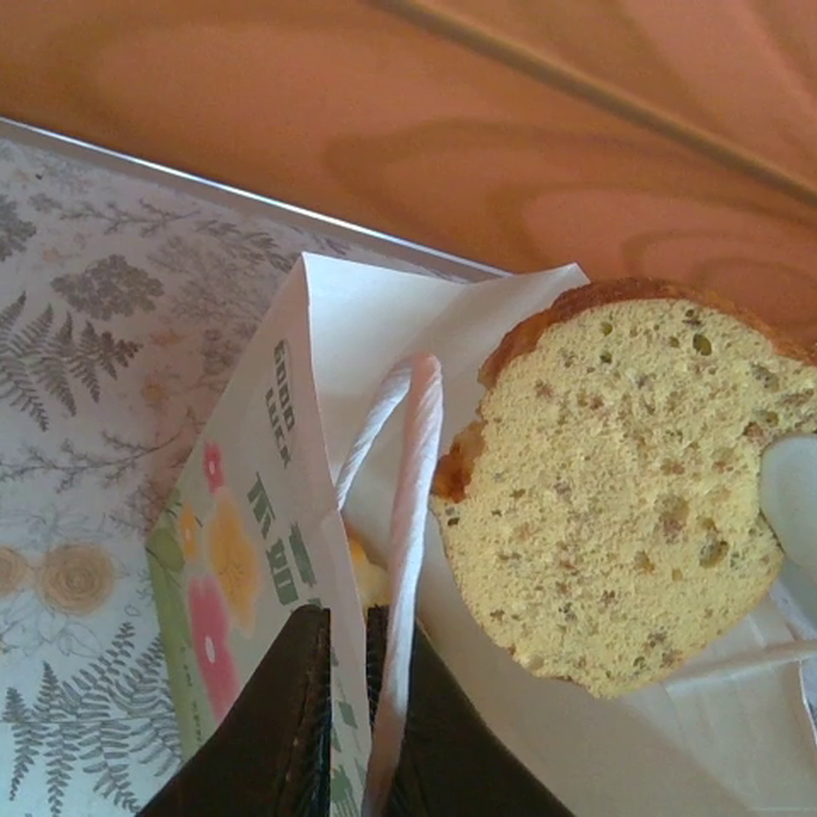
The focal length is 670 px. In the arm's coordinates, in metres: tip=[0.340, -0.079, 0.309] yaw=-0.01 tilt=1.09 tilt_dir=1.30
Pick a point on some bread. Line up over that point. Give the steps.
Bread: at (594, 502)
Where the gripper would land: (79, 772)
Gap right in the picture ≈ 0.082 m
Gap up in the picture ≈ 0.047 m
Picture right, in the arm's axes = (cos(yaw), sin(yaw)) = (cos(-0.01), sin(-0.01)) = (1.000, -0.010)
Picture up, in the arm's axes = (-sin(yaw), cos(yaw)) = (0.010, 1.000)
Move = gap right · picture right + gap up · picture up = 0.082 · (1.000, -0.010) + 0.047 · (0.010, 1.000) = (0.082, 0.046) m
Target = tip + move = (0.340, -0.079) + (0.082, 0.046) = (0.422, -0.033) m
Length of the move = √(0.082² + 0.046²) = 0.094 m
Lined up before the move (within 0.02 m)? 0.094 ≥ 0.02, so no
